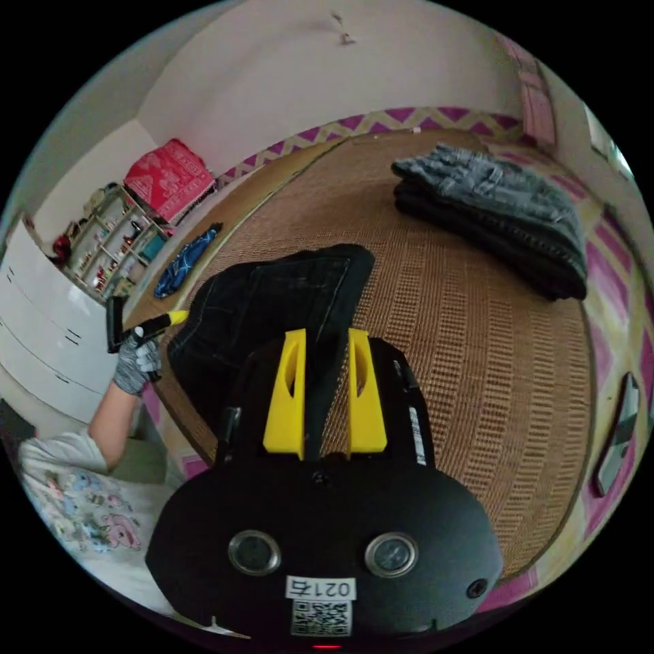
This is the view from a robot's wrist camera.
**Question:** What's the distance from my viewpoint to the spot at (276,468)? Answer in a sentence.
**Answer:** The depth of the spot at (276,468) is 4.8cm.

